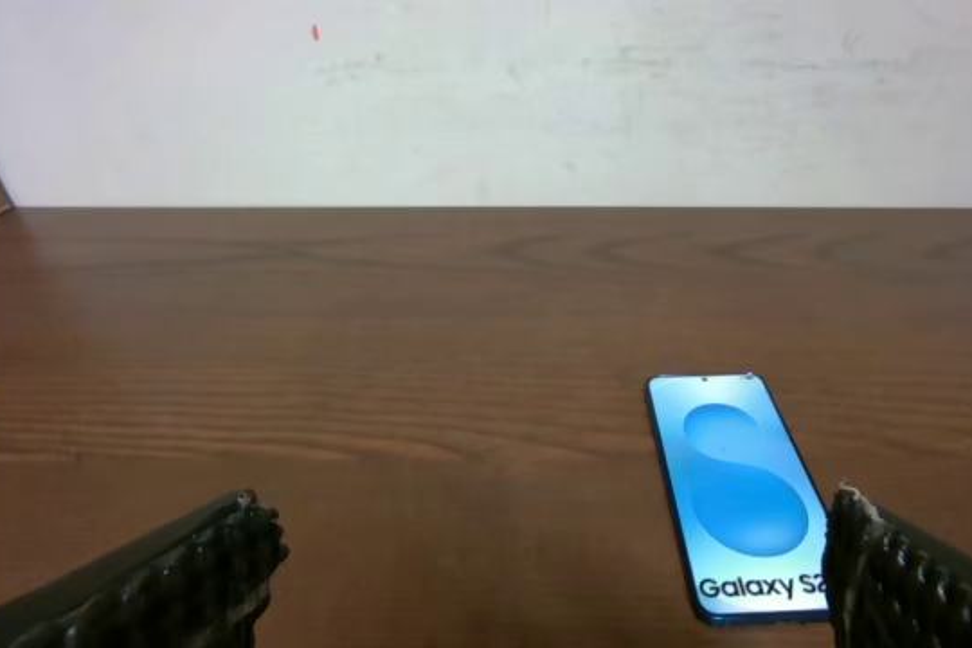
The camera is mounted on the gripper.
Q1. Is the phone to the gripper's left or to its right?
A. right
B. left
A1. A. right

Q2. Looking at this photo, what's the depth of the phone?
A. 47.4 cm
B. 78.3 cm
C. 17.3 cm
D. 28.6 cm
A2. D. 28.6 cm

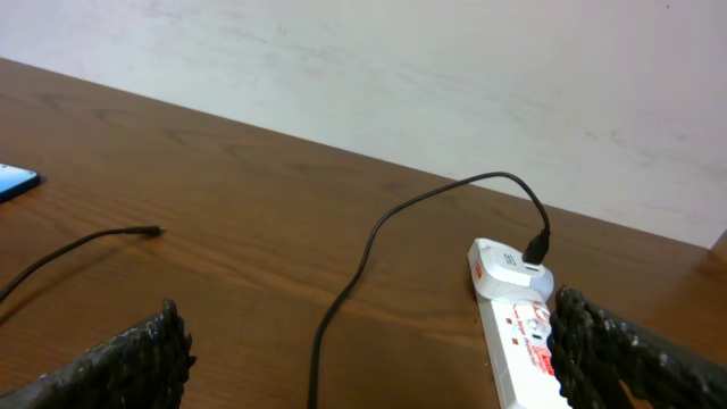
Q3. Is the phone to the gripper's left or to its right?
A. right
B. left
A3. B. left

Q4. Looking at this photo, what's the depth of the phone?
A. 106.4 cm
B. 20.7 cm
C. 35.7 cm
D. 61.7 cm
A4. C. 35.7 cm

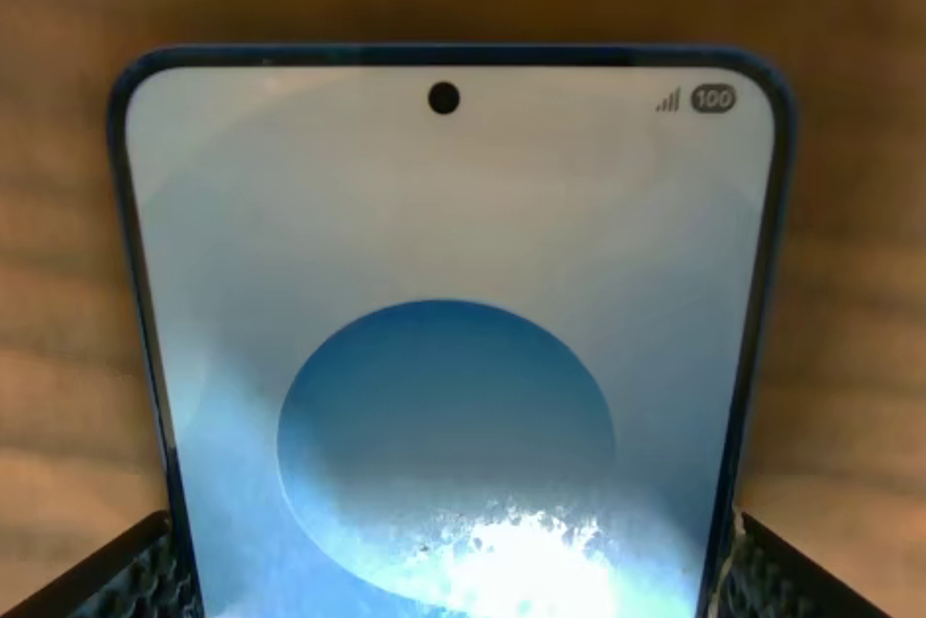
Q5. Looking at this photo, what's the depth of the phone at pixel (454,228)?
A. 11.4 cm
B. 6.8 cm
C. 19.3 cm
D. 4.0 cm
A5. B. 6.8 cm

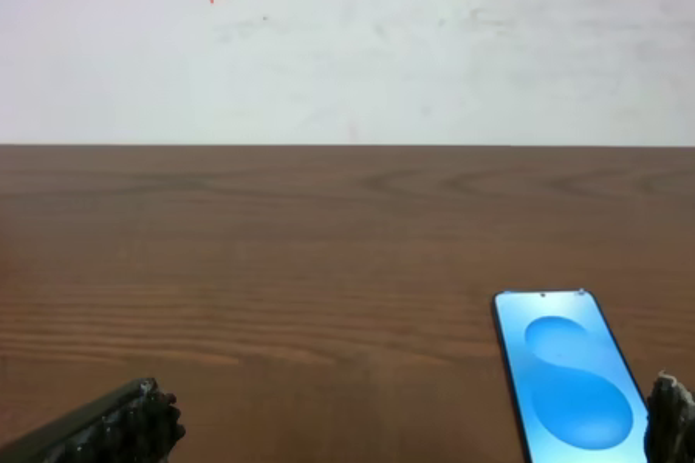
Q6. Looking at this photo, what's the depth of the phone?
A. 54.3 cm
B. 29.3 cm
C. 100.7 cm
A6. B. 29.3 cm

